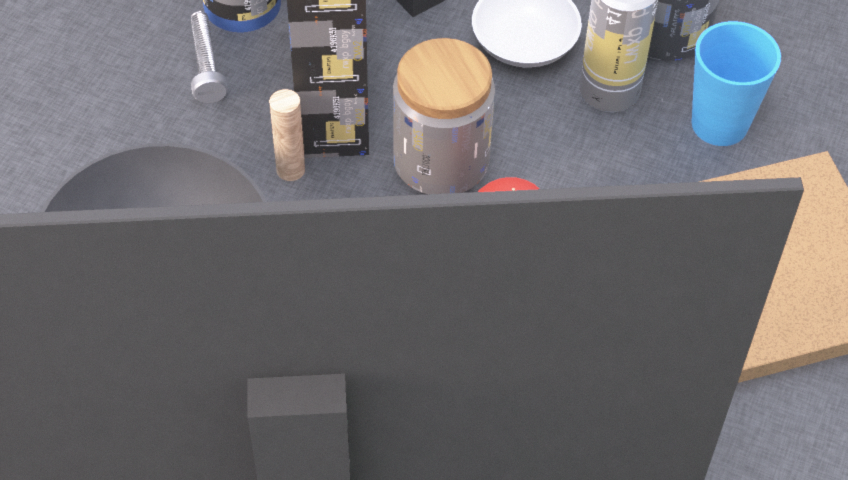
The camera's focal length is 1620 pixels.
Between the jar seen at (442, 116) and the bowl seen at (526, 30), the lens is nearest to the jar.
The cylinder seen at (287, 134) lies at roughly 129cm from the camera.
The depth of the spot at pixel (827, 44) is 144cm.
